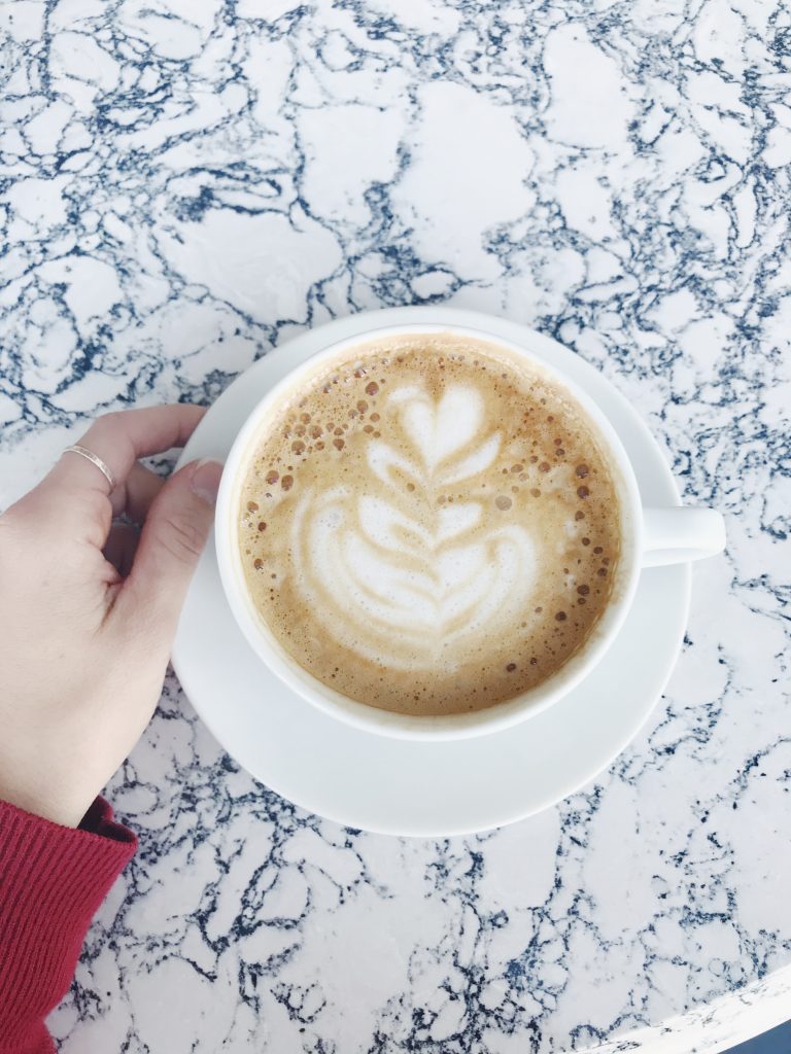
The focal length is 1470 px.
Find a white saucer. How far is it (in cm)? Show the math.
Pixel: (418, 766)
Edge pixels: (194, 699), (688, 610)
Apparent size = √((688 − 194)² + (699 − 610)²) = 502 px
True size ≈ 14.4 cm
Distance = focal length × true size / apparent size = 1470 × 14.4 / 502 = 42.2 cm
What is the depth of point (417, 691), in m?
0.413
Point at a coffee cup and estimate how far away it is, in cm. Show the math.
Pixel: (620, 573)
Edge pixels: (219, 501), (721, 548)
Apparent size = √((721 − 219)² + (548 − 501)²) = 504 px
True size ≈ 13.9 cm
Distance = focal length × true size / apparent size = 1470 × 13.9 / 504 = 40.5 cm
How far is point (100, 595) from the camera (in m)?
0.412
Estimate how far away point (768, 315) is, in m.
0.466
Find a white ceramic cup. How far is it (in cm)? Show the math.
Pixel: (638, 553)
Edge pixels: (219, 557), (717, 553)
Apparent size = √((717 − 219)² + (557 − 553)²) = 498 px
True size ≈ 13.6 cm
Distance = focal length × true size / apparent size = 1470 × 13.6 / 498 = 40.1 cm
